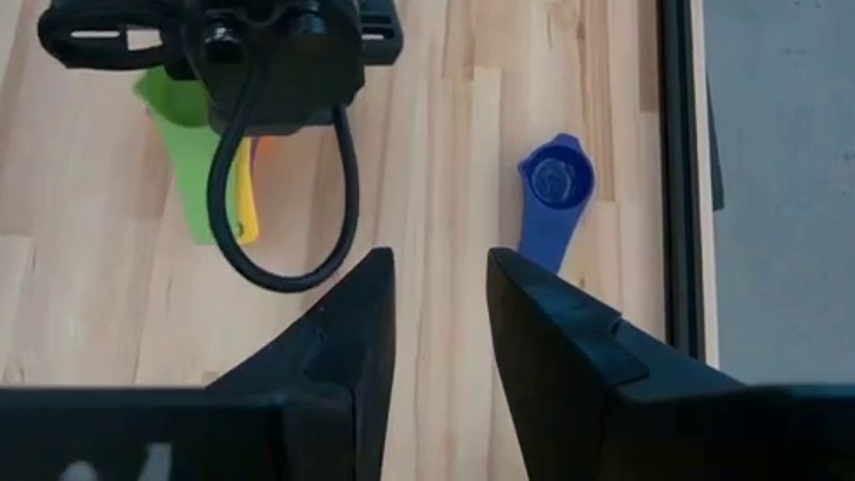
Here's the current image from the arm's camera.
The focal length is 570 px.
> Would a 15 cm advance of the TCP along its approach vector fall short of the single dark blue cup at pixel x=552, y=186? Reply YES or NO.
YES
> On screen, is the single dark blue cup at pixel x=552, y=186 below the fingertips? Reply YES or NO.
NO.
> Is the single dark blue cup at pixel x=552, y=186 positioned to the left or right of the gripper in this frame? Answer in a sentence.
To bring the tool in line with the single dark blue cup at pixel x=552, y=186, nudge it right.
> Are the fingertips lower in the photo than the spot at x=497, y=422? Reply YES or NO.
NO.
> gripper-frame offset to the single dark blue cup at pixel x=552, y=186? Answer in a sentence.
The hand-frame displacement from the fingertips to the single dark blue cup at pixel x=552, y=186 is 11.2 cm to the right, 11.2 cm down and 31.5 cm forward.
